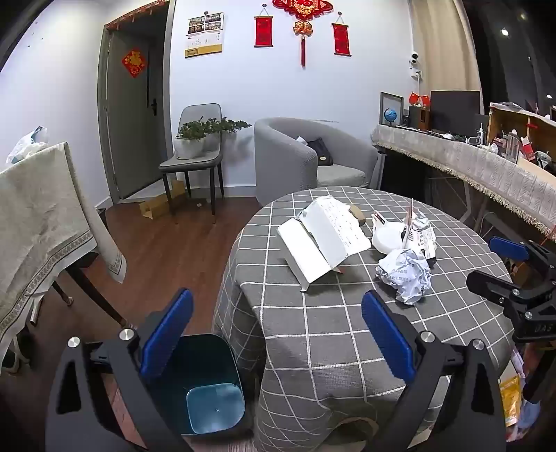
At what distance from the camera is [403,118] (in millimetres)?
1447

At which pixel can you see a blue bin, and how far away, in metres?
[205,386], 0.504 metres

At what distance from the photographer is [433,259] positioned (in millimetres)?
223

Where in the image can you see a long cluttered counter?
(469, 163)

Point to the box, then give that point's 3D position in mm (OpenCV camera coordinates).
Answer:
(323,243), at (48, 13, 212)

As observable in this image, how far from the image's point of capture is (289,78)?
1.35m

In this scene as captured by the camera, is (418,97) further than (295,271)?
Yes

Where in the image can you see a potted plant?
[198,139]

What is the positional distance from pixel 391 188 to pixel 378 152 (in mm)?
309

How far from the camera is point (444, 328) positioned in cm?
15.2

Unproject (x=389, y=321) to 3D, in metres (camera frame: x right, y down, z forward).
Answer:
(0.049, 0.039, 0.077)

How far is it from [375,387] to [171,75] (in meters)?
2.05

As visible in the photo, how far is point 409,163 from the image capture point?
4.641ft

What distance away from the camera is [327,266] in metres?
0.20

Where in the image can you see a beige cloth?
(42, 215)

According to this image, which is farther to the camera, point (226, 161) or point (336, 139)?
point (226, 161)

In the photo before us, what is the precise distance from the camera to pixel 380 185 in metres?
1.52

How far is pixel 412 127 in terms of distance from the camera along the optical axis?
1392 mm

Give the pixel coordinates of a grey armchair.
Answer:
(313, 156)

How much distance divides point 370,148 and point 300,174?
0.63 metres

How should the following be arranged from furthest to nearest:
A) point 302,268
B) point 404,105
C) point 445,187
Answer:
point 404,105
point 445,187
point 302,268

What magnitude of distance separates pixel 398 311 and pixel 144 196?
2370mm

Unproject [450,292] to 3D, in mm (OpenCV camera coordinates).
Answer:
(219, 78, 194)
